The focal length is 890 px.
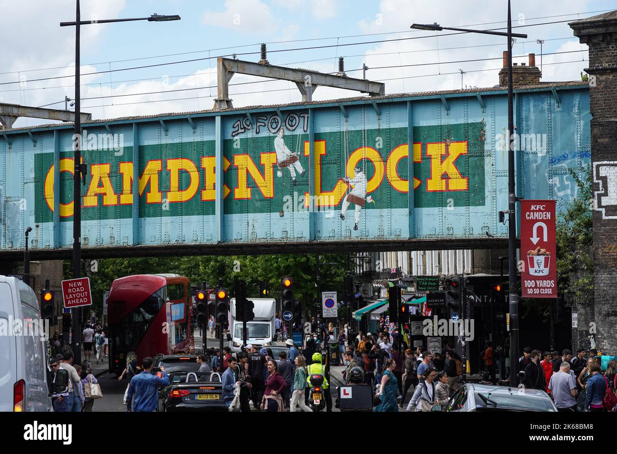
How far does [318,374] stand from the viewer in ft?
67.9

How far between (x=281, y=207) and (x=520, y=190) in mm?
7754

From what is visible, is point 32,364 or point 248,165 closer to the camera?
point 32,364

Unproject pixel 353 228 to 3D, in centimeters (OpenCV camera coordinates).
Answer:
(145, 4, 2867)

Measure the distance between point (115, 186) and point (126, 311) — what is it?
5244mm

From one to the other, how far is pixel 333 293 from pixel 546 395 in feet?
80.3

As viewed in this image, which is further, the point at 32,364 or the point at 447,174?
the point at 447,174

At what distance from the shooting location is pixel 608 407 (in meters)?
16.3

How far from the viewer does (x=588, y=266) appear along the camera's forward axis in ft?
99.1

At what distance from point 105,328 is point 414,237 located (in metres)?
38.2

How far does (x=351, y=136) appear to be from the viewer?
94.9ft

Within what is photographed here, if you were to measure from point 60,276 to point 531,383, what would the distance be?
160 ft

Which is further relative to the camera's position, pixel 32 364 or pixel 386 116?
pixel 386 116

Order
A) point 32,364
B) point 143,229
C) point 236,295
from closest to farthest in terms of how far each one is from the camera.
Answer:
point 32,364 → point 236,295 → point 143,229

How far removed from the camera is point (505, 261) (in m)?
40.1

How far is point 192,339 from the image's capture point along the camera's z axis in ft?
150

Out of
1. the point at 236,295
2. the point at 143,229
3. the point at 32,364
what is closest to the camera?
the point at 32,364

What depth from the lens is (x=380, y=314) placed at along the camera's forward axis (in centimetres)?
5709

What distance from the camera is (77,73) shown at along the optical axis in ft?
78.9

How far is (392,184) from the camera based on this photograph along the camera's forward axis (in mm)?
28438

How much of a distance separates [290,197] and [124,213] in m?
6.23

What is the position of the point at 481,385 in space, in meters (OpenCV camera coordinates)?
(2.43, 2.23, 12.46)

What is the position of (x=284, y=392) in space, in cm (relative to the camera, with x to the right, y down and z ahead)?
(-55, 374, 2011)
